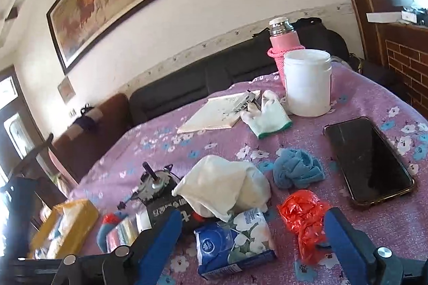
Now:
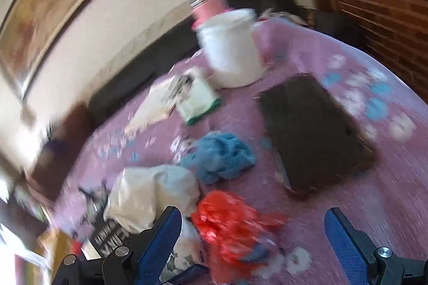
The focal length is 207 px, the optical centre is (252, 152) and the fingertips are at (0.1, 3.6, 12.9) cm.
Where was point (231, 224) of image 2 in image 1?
[317, 215]
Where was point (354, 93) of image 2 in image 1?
[405, 138]
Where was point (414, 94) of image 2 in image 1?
out of view
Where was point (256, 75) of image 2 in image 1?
[324, 110]
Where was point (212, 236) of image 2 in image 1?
[297, 223]
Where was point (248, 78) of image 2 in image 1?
[316, 111]
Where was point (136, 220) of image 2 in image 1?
[212, 203]
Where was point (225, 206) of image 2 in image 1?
[311, 201]
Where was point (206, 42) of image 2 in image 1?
[285, 71]
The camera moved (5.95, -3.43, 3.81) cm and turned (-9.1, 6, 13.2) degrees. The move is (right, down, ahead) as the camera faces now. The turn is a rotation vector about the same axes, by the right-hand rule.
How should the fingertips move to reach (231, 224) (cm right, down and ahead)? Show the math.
Same point in image 1: (317, 215)
Lens distortion: too large to triangulate
Depth by eye ≈ 13.6 cm
Right of the camera ≈ -1.4 cm
Down from the camera ≈ 5.0 cm
Offset = (right, down, depth) − fingertips = (-1.4, 5.0, 13.6) − (0.1, 3.6, 12.9) = (-1.5, 1.4, 0.7) cm
Is that point where the fingertips would close? maybe
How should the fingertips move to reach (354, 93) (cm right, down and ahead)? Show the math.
Same point in image 1: (405, 138)
Lens distortion: too large to triangulate
Depth by eye ≈ 18.6 cm
Right of the camera ≈ 10.4 cm
Down from the camera ≈ -6.0 cm
Offset = (right, down, depth) − fingertips = (10.4, -6.0, 18.6) − (0.1, 3.6, 12.9) = (10.3, -9.6, 5.7) cm
Is that point where the fingertips would close? no
